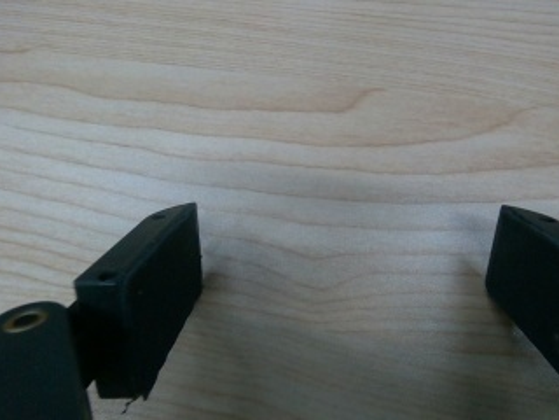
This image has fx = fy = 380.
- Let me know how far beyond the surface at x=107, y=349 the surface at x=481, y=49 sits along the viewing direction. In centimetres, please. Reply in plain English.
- Around 7.5cm, I think.
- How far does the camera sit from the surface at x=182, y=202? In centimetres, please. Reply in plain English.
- The depth is 11.7cm.
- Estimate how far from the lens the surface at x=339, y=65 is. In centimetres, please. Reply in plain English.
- It's 13.9cm away.
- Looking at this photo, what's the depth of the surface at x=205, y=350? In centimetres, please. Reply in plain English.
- The depth is 9.6cm.
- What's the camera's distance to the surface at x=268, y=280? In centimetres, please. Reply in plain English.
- Around 10.3cm.
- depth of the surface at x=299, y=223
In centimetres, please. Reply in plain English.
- 11.0cm or so.
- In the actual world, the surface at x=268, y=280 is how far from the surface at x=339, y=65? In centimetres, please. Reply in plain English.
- I'd say 8.5cm.
